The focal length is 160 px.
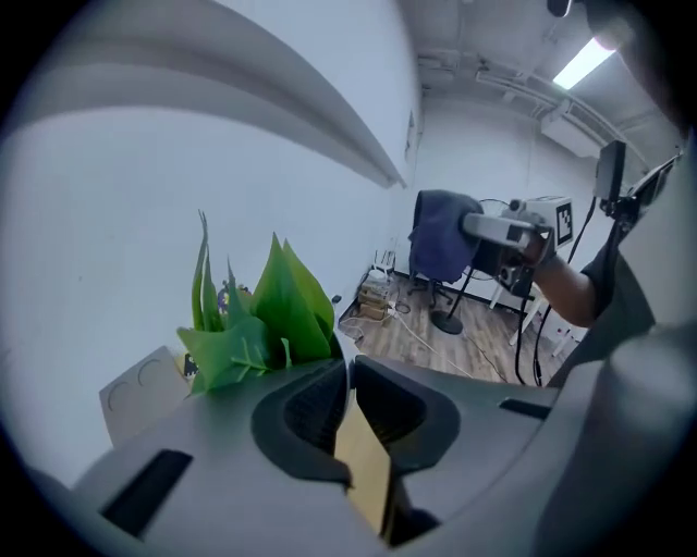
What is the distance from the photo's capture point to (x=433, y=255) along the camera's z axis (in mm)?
191

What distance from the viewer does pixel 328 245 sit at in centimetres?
95.7

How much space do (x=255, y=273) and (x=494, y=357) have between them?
2.264 meters

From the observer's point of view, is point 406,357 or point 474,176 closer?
point 406,357

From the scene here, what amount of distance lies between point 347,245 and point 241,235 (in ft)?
2.783

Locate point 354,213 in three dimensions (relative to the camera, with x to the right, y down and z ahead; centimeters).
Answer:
(3.8, -47.4, 114.9)

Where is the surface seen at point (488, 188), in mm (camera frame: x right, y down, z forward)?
(2029, -1313, 1785)

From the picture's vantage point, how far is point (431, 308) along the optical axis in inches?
80.03

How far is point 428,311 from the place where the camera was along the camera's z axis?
196.1cm

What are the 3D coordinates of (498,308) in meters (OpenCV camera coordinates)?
(2.583, 0.522, 2.244)

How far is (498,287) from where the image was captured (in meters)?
2.120

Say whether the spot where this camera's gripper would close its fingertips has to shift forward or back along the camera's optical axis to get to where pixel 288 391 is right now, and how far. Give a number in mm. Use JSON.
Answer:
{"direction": "back", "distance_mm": 48}

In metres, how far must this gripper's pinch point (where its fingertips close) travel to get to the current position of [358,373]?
0.019

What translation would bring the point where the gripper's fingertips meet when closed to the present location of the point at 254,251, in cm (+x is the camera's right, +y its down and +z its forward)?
(-33.0, -14.4, 39.9)

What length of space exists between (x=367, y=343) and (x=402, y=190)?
2191 millimetres

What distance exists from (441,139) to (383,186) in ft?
5.029

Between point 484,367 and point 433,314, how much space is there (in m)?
0.823

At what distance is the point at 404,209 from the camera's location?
7.860ft

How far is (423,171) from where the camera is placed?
211.6 centimetres

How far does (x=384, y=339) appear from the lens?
1474 mm

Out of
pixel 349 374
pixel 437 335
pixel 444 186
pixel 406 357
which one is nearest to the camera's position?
pixel 349 374

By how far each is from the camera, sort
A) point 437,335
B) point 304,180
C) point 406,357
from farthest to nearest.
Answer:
point 437,335, point 406,357, point 304,180

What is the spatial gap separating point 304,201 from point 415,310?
1.810 metres

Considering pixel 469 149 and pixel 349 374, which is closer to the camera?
pixel 349 374

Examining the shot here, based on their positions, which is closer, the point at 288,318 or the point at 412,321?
the point at 288,318

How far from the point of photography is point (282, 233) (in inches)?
23.69

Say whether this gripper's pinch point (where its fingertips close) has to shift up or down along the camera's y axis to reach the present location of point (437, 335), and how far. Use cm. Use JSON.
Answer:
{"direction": "down", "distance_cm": 56.5}
